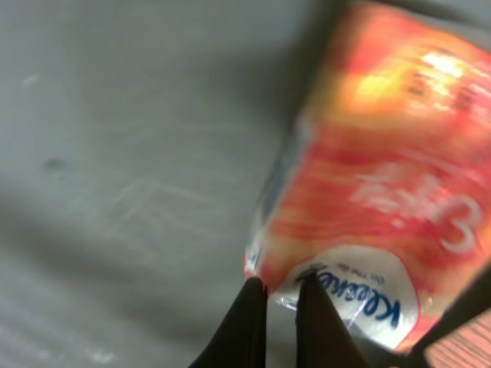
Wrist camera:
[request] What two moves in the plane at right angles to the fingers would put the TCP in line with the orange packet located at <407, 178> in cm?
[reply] Right 3.6 centimeters, up 2.8 centimeters.
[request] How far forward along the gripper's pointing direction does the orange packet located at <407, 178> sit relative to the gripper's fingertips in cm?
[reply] Around 1.4 centimeters.
